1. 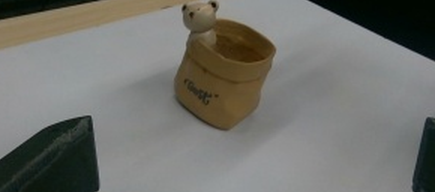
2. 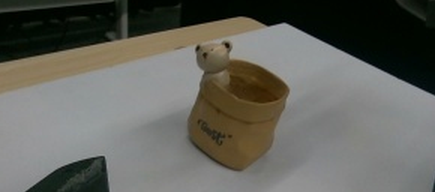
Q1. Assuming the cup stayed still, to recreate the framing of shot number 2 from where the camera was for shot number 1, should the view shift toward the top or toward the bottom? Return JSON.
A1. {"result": "toward the top"}

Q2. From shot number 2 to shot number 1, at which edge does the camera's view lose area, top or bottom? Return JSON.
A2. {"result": "top"}

